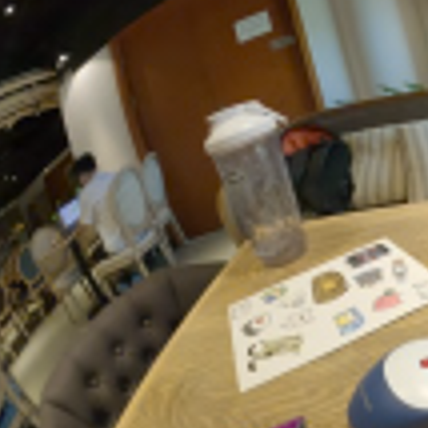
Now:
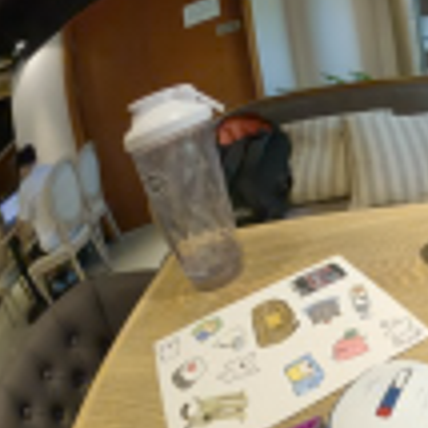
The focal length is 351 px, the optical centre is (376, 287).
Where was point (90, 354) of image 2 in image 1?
[160, 332]
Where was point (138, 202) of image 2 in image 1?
[205, 208]
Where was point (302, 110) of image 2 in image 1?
[359, 120]
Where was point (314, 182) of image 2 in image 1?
[373, 187]
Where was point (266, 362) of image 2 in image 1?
[320, 314]
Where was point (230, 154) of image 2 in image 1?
[294, 161]
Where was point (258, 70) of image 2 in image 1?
[315, 83]
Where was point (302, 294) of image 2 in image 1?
[353, 266]
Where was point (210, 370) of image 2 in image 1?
[274, 321]
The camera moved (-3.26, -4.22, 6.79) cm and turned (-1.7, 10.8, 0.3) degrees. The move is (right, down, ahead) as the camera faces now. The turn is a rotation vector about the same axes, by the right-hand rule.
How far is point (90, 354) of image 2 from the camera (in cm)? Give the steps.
Match in image 1: (160, 332)
Lens distortion: too large to triangulate
Depth ≈ 49.3 cm
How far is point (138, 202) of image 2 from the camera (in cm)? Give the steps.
Match in image 1: (205, 208)
Lens distortion: too large to triangulate
Depth ≈ 262.7 cm
